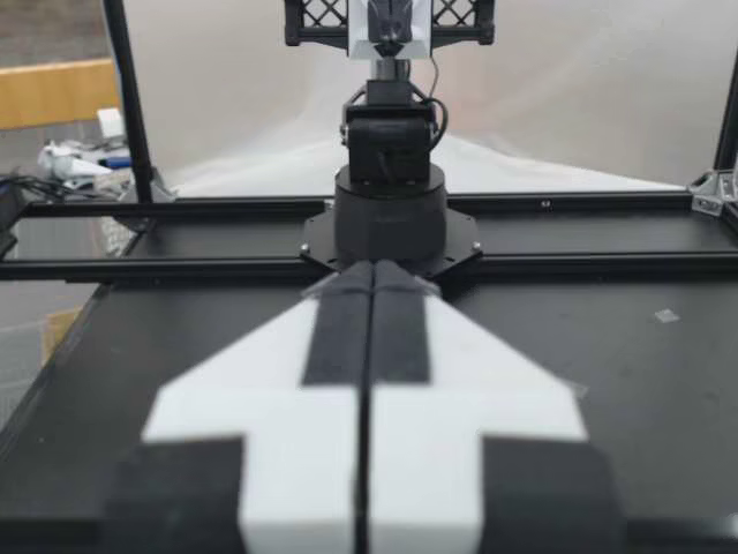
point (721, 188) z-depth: 37.6 in
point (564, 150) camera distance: 42.8 in
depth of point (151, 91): 39.3 in
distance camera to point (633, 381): 24.8 in
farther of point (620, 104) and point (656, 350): Point (620, 104)
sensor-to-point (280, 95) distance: 41.5 in
